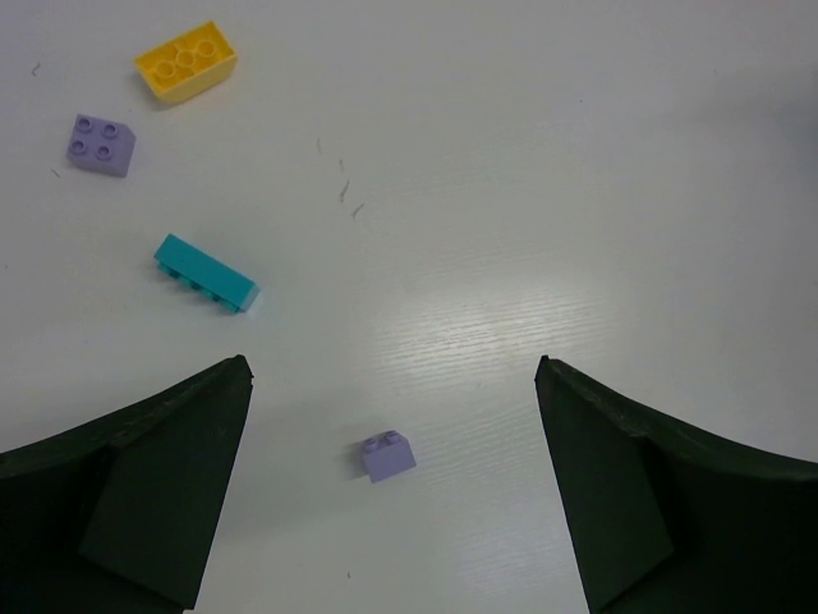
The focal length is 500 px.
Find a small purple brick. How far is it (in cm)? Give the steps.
Pixel: (100, 147)
Opposite edges: (94, 170), (107, 121)
Size in pixels = √((107 − 94)² + (170 − 121)²) = 51 px
Actual size ≈ 3.4 cm
Depth = focal length × actual size / size in pixels = 500 × 3.4 / 51 = 33.3 cm
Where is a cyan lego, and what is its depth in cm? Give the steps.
Pixel: (185, 262)
Opposite edges: (160, 248), (250, 301)
Size in pixels = √((250 − 160)² + (301 − 248)²) = 104 px
Actual size ≈ 6.6 cm
Depth = focal length × actual size / size in pixels = 500 × 6.6 / 104 = 31.7 cm
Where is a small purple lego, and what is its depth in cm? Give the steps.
Pixel: (387, 454)
Opposite edges: (365, 463), (409, 446)
Size in pixels = √((409 − 365)² + (463 − 446)²) = 47 px
Actual size ≈ 3.1 cm
Depth = focal length × actual size / size in pixels = 500 × 3.1 / 47 = 33.0 cm
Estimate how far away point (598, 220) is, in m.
0.416
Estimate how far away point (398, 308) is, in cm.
37.5
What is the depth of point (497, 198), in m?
0.402
